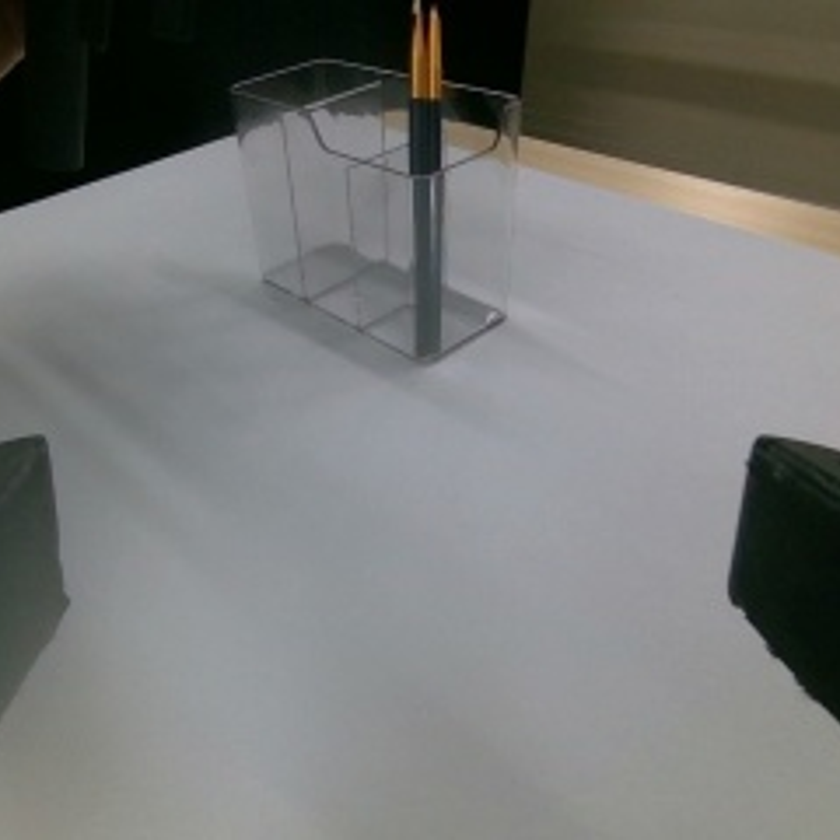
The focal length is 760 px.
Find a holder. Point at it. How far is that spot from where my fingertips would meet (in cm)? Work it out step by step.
Where the fingertips would meet: at (388, 463), depth ≈ 11.2 cm
Holder: at (351, 215), depth ≈ 32.2 cm
Ahead = object depth − fingertip depth = 32.2 − 11.2 = 21.0 cm
Right of the fingertips ≈ 0.1 cm
Down from the fingertips ≈ -9.3 cm
Total distance = √(ahead² + right² + down²) = √(21.0² + 0.1² + (-9.3)²) = 23.0 cm
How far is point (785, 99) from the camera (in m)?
1.298
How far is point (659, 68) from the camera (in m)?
1.412
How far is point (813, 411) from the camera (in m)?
0.286
